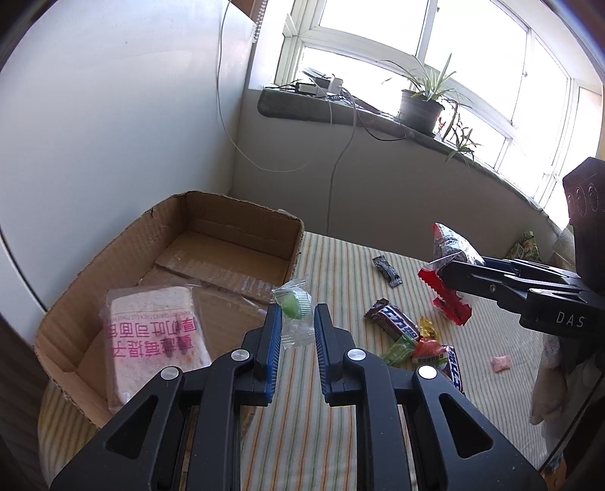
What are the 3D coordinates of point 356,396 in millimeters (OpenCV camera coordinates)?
(20, 50, 66)

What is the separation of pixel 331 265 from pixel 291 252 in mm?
61

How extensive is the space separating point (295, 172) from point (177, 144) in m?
0.383

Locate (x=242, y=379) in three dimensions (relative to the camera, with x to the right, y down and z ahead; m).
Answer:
(-0.020, 0.045, 0.071)

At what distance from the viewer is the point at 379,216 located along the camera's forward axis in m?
0.696

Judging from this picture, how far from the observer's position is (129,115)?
0.586ft

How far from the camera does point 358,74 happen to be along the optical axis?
1.026 meters

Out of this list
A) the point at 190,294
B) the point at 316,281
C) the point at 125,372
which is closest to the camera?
the point at 125,372

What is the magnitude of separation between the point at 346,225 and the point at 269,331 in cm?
65.8

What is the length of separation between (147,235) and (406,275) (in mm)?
358

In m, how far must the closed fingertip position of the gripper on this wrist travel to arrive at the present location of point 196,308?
0.102

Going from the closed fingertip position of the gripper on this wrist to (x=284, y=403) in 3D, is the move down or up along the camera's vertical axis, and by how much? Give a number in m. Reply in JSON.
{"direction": "down", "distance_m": 0.092}

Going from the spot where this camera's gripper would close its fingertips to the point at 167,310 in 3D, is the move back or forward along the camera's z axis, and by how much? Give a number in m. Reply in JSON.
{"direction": "forward", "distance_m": 0.034}

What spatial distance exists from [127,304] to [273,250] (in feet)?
0.609

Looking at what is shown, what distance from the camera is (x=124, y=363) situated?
4.43 inches

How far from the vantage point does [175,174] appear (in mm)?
340

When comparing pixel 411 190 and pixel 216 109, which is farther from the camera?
pixel 411 190

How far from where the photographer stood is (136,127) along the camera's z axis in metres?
0.201

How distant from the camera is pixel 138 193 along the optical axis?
25.3cm

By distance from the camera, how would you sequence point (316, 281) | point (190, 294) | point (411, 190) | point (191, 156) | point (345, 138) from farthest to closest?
point (411, 190) > point (345, 138) > point (191, 156) > point (316, 281) > point (190, 294)

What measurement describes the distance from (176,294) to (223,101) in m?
0.446

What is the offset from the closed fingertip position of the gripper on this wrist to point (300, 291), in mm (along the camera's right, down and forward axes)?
(2, -11, 3)

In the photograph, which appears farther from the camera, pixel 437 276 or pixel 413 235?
pixel 413 235

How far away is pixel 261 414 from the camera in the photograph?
0.151 m

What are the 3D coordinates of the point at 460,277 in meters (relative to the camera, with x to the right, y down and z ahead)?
(0.106, 0.018, 0.124)

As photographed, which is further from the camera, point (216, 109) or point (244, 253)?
point (216, 109)

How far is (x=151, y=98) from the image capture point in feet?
0.668
